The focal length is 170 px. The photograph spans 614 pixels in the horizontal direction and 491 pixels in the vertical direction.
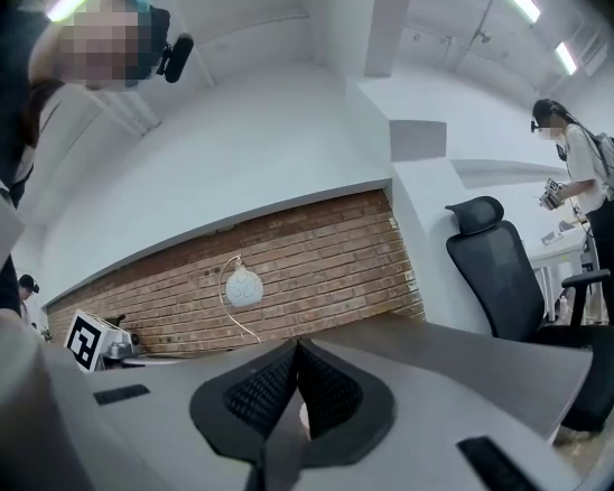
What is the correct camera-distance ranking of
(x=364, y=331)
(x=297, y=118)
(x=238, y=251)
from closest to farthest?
(x=364, y=331) < (x=238, y=251) < (x=297, y=118)

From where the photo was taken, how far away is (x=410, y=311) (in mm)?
786

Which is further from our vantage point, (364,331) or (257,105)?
(257,105)

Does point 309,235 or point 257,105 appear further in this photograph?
point 257,105

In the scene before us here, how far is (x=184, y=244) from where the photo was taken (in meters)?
0.97

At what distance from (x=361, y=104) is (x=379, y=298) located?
1.13 metres

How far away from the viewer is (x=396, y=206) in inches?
34.87

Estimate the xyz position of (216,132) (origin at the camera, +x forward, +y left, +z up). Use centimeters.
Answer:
(104.6, 65.8, 84.5)

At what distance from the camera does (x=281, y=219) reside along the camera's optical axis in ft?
3.18

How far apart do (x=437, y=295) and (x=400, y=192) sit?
1.786 feet

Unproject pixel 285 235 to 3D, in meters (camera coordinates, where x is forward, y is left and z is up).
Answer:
(0.941, 0.122, 0.054)

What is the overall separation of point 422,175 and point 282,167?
2.502 feet

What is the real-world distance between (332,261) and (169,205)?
1078 mm

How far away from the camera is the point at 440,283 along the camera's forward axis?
636mm

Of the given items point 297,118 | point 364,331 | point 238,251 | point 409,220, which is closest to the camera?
point 364,331

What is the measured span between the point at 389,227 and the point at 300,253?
52.7 cm

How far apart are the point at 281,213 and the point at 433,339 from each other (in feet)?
2.96

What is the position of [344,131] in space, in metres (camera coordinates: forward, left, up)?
(0.959, -0.238, 0.721)

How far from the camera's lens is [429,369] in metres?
0.24

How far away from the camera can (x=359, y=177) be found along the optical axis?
859 millimetres

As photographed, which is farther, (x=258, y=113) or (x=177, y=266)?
(x=258, y=113)

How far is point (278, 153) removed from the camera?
93.6 centimetres

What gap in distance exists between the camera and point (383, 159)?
2.797 ft
